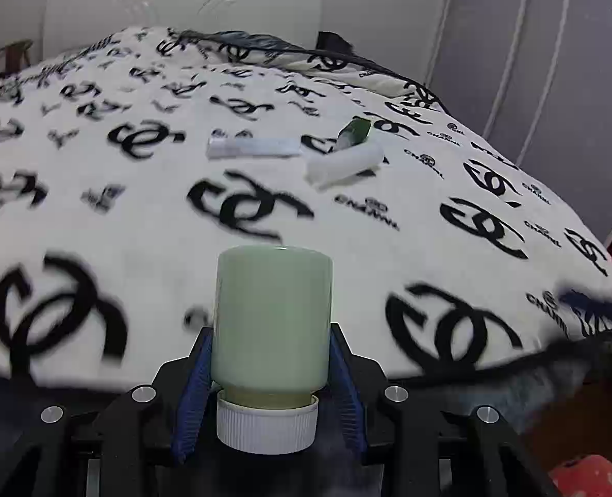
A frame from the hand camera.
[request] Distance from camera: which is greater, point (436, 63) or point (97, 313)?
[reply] Point (436, 63)
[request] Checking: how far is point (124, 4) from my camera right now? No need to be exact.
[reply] 1.24 m
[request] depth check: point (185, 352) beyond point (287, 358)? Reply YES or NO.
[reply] YES
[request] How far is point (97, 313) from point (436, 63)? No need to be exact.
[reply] 2.90 m
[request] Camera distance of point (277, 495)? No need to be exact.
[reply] 0.12 m
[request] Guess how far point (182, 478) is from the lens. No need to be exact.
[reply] 0.11 m
